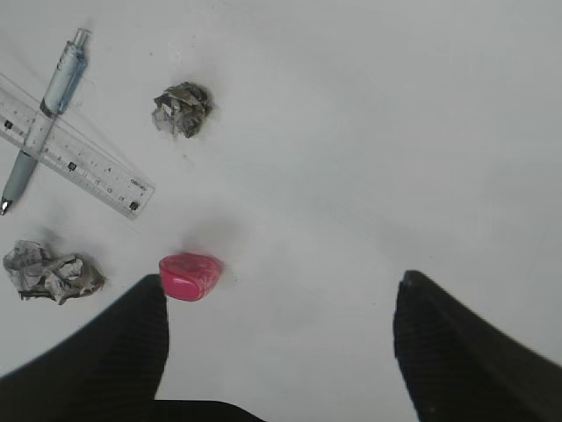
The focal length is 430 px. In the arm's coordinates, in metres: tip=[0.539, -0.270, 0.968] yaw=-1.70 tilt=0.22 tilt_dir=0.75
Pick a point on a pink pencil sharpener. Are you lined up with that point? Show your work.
Pink pencil sharpener: at (189, 275)
Where the gripper would land: (318, 159)
Error right in the image ≈ -0.080 m
Error up in the image ≈ -0.073 m
Image right, in the arm's axes = (cos(yaw), sin(yaw)) = (cos(-1.70), sin(-1.70)) = (-0.129, -0.992)
Image up, in the arm's axes = (-sin(yaw), cos(yaw)) = (0.992, -0.129)
Move = error right × image right + error up × image up = -0.080 × (-0.129, -0.992) + (-0.073) × (0.992, -0.129) = (-0.062, 0.089) m
Goal = tip + move = (0.539, -0.270) + (-0.062, 0.089) = (0.477, -0.181) m
Distance to move = √((-0.062)² + 0.089²) = 0.108 m
Lined up (within 0.02 m)? 0.108 ≥ 0.02, so no
